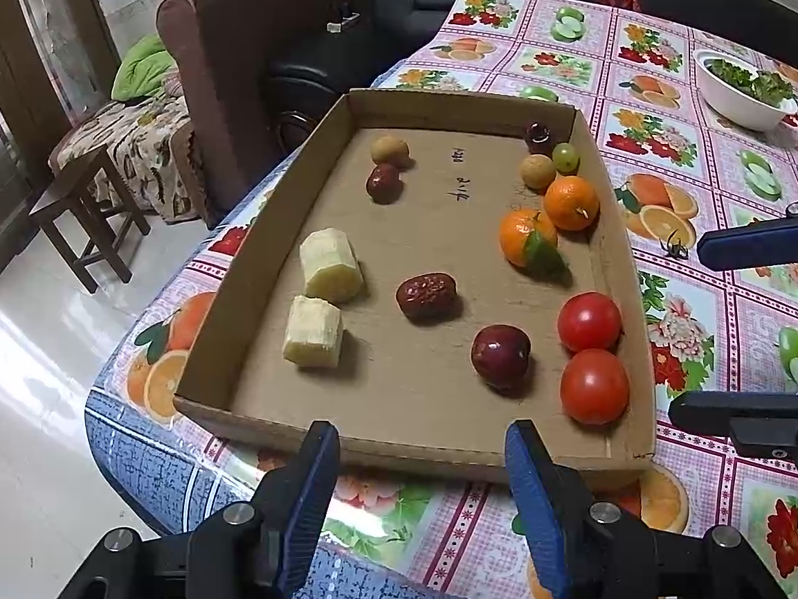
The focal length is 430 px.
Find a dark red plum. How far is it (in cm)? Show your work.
Location: (500, 354)
Edge pixels: (493, 389), (509, 325)
Apparent size = sqrt((509 - 493)**2 + (389 - 325)**2) = 66 px
Actual size ~ 3.0 cm
Distance = focal length * actual size / apparent size = 430 * 3.0 / 66 = 19.5 cm
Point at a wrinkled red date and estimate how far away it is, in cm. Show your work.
Location: (427, 296)
Edge pixels: (399, 307), (457, 291)
Apparent size = sqrt((457 - 399)**2 + (307 - 291)**2) = 60 px
Actual size ~ 3.1 cm
Distance = focal length * actual size / apparent size = 430 * 3.1 / 60 = 22.2 cm
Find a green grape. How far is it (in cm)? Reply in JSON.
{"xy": [565, 158], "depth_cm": 29.7}
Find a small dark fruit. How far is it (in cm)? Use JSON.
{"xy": [538, 135], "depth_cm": 31.4}
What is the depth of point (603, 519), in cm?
7.2
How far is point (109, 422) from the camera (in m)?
0.203
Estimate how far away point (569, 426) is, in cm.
18.7
